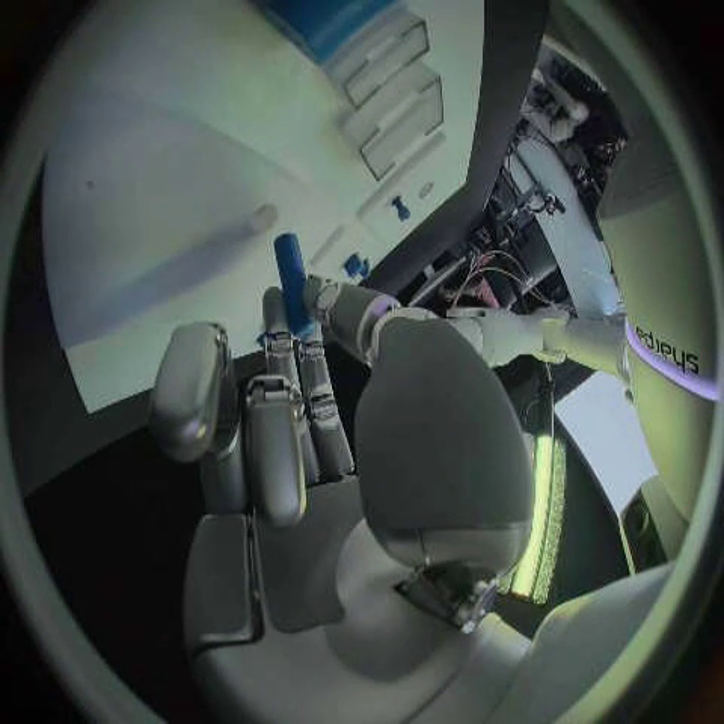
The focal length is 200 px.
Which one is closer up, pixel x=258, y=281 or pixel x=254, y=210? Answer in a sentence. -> Of pixel x=258, y=281 and pixel x=254, y=210, the lower depth value goes to pixel x=254, y=210.
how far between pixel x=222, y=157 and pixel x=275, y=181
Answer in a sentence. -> Measured in 3D, the distance from pixel x=222, y=157 to pixel x=275, y=181 is 4cm.
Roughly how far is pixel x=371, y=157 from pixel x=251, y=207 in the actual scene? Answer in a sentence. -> Pixel x=371, y=157 and pixel x=251, y=207 are 8cm apart.
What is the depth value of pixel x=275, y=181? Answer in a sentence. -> Looking through the camera, pixel x=275, y=181 is about 10cm away.
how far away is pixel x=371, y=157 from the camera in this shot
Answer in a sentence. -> Relative to the camera, pixel x=371, y=157 sits at a depth of 11cm.
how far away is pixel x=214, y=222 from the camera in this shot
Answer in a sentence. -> Pixel x=214, y=222 lies at roughly 9cm from the camera.
